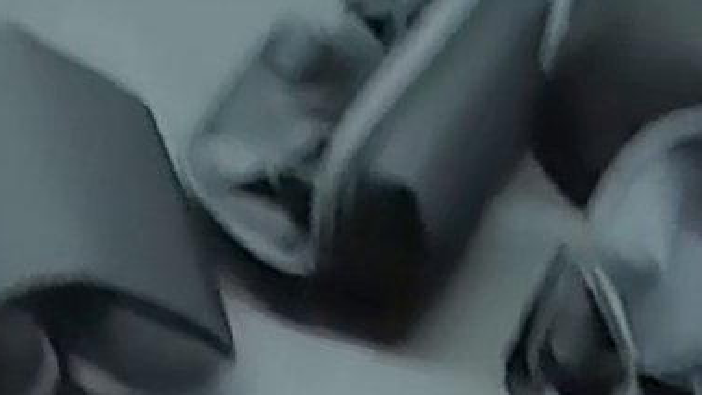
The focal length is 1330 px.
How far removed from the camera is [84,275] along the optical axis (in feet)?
1.699

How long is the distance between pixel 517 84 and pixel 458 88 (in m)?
0.076

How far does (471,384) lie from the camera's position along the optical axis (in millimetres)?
594

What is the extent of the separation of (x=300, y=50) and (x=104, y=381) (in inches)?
8.83

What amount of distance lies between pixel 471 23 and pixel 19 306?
232 millimetres

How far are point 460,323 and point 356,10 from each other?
17.1 centimetres

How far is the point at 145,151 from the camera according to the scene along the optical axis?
2.003 ft

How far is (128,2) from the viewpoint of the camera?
81.9 centimetres

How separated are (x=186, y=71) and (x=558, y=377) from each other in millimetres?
336

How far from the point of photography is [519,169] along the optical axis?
0.693 m

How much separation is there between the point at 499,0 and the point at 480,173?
8.0cm

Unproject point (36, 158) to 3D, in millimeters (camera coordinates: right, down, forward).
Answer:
(-128, -16, 538)

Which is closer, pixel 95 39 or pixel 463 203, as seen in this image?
pixel 463 203

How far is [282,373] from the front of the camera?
585 millimetres

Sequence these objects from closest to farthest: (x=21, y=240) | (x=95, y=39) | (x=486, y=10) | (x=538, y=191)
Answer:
(x=21, y=240)
(x=486, y=10)
(x=538, y=191)
(x=95, y=39)

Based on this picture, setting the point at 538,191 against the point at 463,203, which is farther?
the point at 538,191

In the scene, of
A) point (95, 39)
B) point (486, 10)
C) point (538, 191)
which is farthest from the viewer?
point (95, 39)

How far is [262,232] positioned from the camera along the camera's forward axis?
1.991ft

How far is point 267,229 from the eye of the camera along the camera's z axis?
0.606m

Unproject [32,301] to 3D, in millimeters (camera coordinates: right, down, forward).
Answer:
(-125, 41, 517)

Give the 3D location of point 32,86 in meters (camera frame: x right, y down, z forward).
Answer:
(-0.135, -0.047, 0.560)

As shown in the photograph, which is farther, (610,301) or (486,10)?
(486,10)

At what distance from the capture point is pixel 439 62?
57.7cm
